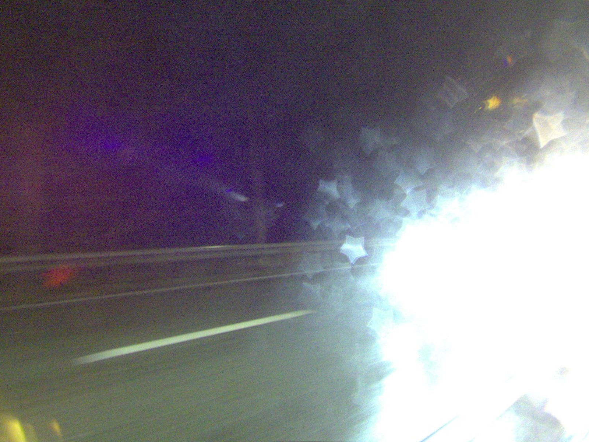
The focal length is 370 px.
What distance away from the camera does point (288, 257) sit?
535 inches

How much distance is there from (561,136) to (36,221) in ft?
99.1

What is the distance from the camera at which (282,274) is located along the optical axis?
9.82 metres

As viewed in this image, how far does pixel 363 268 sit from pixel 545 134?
2741 centimetres

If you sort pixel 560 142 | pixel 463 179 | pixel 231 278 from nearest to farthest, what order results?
1. pixel 231 278
2. pixel 560 142
3. pixel 463 179

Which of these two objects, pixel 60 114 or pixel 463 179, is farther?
pixel 463 179

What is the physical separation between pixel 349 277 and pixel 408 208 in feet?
47.7

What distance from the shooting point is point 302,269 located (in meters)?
10.5

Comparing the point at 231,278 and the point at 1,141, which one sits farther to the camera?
the point at 1,141

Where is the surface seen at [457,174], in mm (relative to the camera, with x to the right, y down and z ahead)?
(26517, -7186, 58099)

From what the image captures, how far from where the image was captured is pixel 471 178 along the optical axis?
5724 cm

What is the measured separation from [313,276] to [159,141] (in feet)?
56.4

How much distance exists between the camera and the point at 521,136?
29.2m

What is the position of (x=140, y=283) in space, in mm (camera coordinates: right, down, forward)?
(-3489, 1368, 8527)

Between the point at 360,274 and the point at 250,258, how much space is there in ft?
12.9

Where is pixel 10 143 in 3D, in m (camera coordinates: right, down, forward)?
(-7.06, -1.86, 9.44)

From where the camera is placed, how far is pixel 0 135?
9.20 m

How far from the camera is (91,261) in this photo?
7.56m

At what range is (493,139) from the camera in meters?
30.4

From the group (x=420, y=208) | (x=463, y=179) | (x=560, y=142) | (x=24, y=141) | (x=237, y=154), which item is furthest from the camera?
(x=463, y=179)

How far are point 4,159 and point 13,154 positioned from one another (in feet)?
1.04

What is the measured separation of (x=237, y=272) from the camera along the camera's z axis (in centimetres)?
975

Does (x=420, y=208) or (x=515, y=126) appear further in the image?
(x=515, y=126)
